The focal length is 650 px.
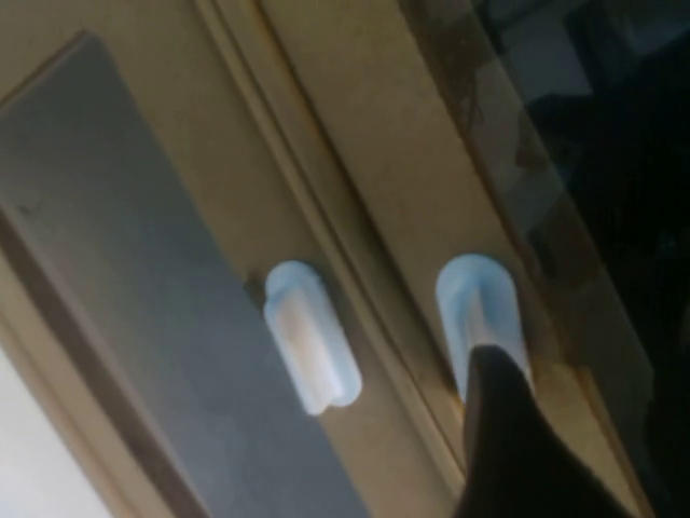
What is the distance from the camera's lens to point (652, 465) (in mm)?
115

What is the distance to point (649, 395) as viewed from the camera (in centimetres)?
11.7

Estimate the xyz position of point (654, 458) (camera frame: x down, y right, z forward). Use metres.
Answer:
(0.033, 0.055, 0.114)

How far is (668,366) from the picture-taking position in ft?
0.365

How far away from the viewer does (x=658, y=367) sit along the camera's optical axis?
11.4cm

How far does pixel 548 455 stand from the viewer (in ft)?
0.224

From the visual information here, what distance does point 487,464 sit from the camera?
0.215ft

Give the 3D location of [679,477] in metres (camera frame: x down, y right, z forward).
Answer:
(0.035, 0.056, 0.107)

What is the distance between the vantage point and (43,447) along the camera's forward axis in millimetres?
230

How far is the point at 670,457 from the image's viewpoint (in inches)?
4.32

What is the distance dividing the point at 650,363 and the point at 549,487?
2.69 inches

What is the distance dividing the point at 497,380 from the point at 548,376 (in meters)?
0.039

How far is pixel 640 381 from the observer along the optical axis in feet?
0.391

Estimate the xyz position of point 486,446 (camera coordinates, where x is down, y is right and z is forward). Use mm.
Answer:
(19, 16, 71)

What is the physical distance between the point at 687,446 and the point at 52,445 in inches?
8.03
